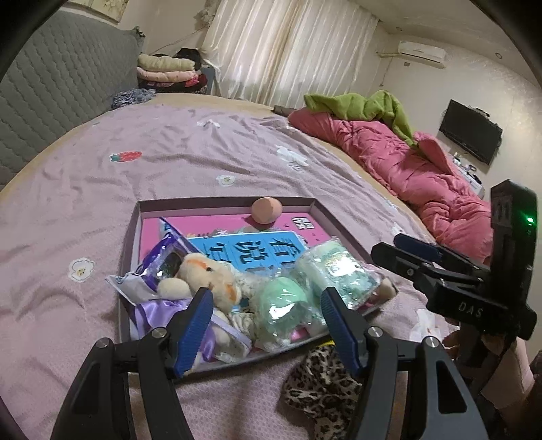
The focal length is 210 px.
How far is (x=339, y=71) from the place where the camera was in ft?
7.18

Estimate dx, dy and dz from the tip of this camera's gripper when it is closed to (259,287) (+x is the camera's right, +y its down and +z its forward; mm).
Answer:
(-8, 12, 58)

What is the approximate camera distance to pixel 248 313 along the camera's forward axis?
0.17 metres

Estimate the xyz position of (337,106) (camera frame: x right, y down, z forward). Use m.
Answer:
(0.344, -0.651, 0.849)

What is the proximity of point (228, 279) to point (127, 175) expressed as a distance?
1.025 feet

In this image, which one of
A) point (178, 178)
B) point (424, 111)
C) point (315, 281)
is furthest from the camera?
point (424, 111)

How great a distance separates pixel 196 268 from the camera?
0.511 ft

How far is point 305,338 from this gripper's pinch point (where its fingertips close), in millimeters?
72

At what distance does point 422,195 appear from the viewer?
61.6 centimetres

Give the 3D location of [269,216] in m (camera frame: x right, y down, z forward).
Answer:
(0.000, -0.030, 0.301)

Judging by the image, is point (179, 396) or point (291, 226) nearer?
point (179, 396)

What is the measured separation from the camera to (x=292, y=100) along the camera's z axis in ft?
7.96

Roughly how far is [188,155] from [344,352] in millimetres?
436

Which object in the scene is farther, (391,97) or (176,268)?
(391,97)

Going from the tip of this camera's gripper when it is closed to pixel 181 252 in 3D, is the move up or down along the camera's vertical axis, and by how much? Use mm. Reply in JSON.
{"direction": "up", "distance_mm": 20}

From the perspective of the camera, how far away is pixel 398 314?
0.23m

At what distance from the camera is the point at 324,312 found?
10.9 cm

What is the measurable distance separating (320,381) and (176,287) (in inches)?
5.31

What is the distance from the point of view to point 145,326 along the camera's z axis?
0.378ft

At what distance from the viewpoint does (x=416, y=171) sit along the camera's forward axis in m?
0.68

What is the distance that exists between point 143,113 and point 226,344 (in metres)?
0.82

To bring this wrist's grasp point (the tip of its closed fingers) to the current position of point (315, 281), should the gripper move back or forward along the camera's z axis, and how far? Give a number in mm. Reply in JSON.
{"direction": "forward", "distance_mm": 62}

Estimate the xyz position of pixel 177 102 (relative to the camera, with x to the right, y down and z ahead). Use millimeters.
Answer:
(-516, -757, 911)

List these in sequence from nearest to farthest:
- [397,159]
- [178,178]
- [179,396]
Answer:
[179,396]
[178,178]
[397,159]

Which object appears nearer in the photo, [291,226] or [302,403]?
[302,403]

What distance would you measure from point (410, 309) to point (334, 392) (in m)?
0.21

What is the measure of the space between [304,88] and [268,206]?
113.88 inches
